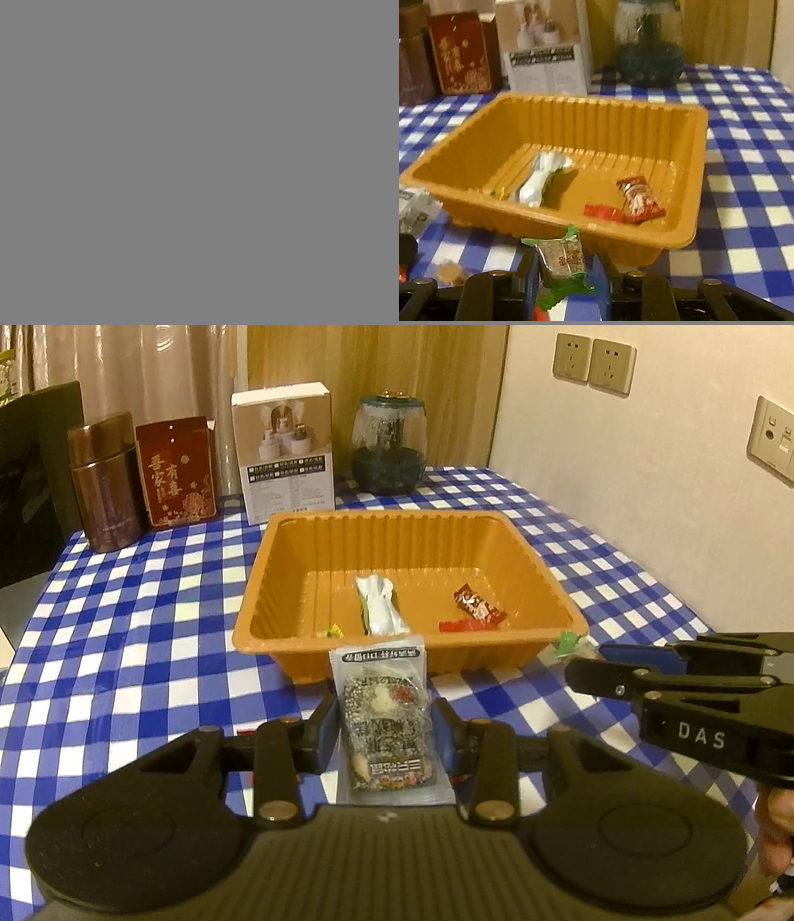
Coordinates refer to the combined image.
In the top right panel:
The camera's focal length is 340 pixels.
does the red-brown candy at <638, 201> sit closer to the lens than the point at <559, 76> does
yes
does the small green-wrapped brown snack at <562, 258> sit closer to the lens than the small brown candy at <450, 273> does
yes
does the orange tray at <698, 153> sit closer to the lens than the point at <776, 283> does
no
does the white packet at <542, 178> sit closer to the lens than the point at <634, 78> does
yes
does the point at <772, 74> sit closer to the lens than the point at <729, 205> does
no
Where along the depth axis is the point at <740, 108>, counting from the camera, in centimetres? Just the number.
52.0
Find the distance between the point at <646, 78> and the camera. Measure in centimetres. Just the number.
57.9
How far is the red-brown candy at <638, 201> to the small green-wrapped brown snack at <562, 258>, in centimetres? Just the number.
20.0
